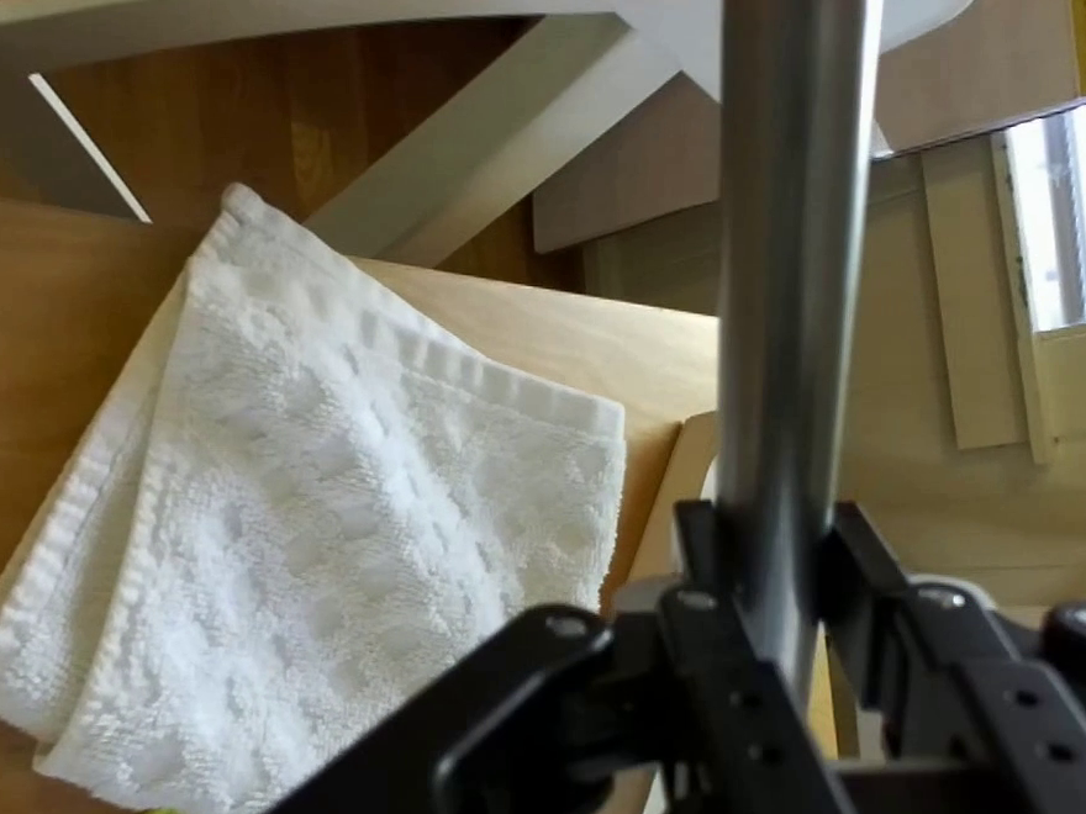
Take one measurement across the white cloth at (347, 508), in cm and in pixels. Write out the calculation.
True size: about 14.4 cm
Opposite edges: (172, 808), (448, 335)
Size in pixels = sqrt((448 - 172)^2 + (808 - 335)^2) = 548 px
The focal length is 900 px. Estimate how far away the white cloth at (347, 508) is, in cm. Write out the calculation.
Depth = focal length * true size / size in pixels = 900 * 14.4 / 548 = 23.6 cm
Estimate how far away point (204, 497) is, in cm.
22.1
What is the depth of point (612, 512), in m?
0.308
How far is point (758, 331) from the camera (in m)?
0.137
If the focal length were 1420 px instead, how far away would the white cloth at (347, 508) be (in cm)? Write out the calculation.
Depth = focal length * true size / size in pixels = 1420 * 14.4 / 548 = 37.3 cm
